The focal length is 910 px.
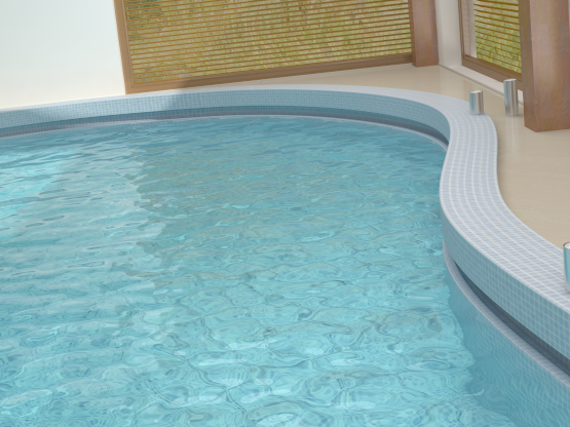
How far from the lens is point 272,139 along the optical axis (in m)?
9.75

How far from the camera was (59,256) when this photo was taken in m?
6.29

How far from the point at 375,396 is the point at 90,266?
8.79ft

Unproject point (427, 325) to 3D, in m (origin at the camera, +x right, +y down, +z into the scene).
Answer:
(0.69, 0.54, 4.61)

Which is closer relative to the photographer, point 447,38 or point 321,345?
point 321,345

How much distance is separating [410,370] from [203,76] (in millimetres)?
9426

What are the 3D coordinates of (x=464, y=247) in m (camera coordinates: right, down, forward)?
(0.92, 0.17, 4.82)

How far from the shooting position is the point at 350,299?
5037mm

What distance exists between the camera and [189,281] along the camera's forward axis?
5536mm

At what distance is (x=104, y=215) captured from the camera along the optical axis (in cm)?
728

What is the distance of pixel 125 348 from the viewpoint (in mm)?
4634

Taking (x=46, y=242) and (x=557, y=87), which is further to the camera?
(x=557, y=87)

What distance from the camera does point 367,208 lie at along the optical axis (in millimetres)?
6751

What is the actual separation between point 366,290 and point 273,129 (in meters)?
5.35

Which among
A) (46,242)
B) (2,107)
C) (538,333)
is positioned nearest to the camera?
(538,333)

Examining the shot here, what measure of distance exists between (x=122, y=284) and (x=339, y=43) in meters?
14.4

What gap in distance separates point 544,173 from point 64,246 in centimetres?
335

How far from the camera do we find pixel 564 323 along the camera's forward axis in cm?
382

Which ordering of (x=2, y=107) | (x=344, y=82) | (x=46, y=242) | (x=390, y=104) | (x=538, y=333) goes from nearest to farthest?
1. (x=538, y=333)
2. (x=46, y=242)
3. (x=390, y=104)
4. (x=344, y=82)
5. (x=2, y=107)

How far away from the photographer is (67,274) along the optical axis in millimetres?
5877

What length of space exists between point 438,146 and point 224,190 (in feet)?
7.08

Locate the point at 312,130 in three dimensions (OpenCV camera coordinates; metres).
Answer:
(0.30, -0.90, 9.99)

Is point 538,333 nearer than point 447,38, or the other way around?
point 538,333
